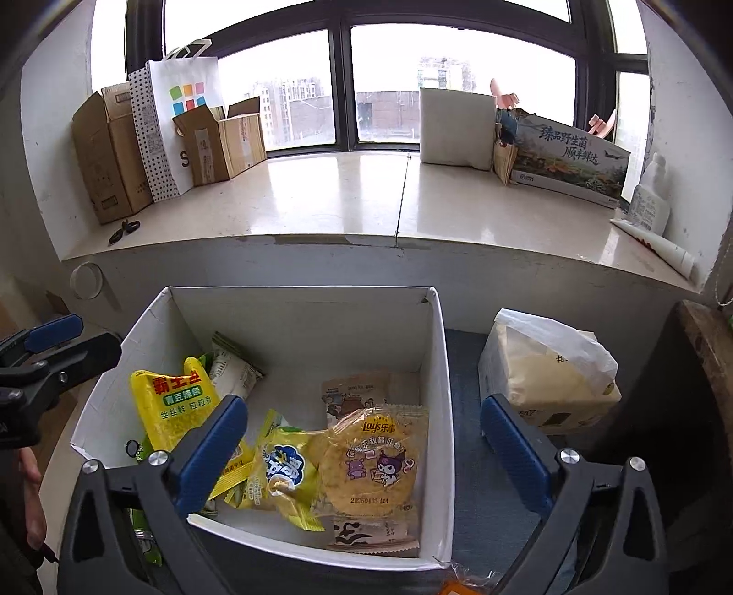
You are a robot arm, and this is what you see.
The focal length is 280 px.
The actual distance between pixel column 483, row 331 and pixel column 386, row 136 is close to sixty-five centimetres.
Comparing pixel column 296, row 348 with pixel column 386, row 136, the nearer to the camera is pixel column 296, row 348.
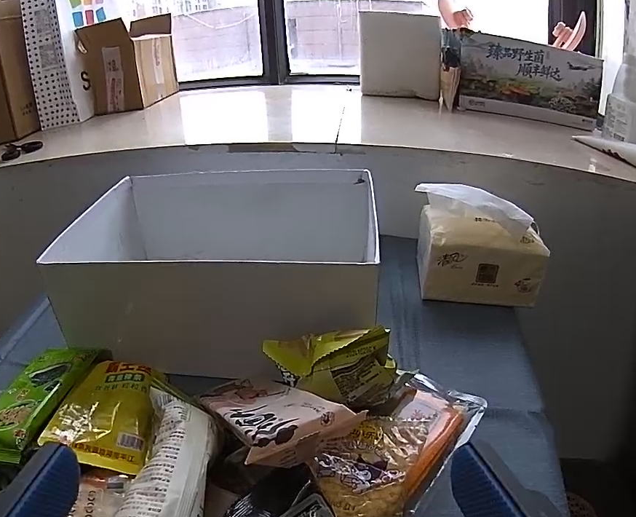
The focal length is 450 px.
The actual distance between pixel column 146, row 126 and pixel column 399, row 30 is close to fifty-one centimetres.
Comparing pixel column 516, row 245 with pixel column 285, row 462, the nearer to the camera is pixel column 285, row 462.
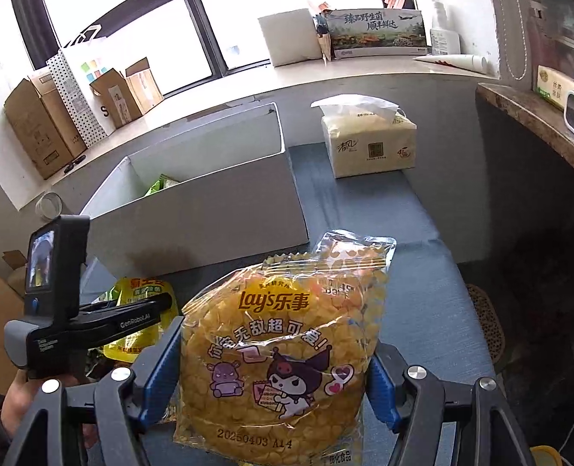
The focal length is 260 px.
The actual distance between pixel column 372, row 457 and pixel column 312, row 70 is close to sixty-seven centimetres.
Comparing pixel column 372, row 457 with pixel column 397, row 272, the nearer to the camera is pixel column 372, row 457.
